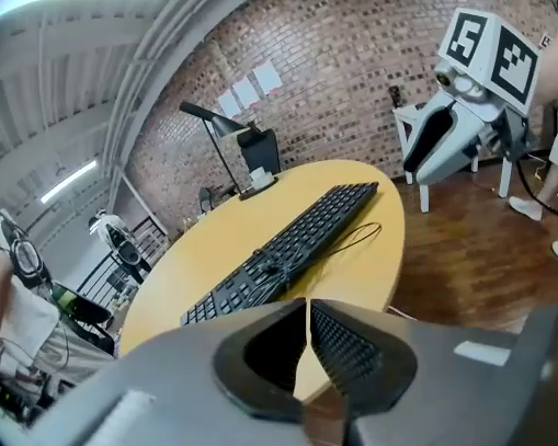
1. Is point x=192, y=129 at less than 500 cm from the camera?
Yes
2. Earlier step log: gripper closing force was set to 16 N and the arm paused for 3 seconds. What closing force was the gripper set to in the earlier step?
The gripper closing force was set to 16 N.
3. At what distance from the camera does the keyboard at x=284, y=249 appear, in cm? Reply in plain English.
27.1 cm, roughly.
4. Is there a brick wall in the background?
Yes, a brick wall stands behind the table.
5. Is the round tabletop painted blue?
No, the tabletop is yellow.
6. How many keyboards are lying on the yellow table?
There is one keyboard on the table.
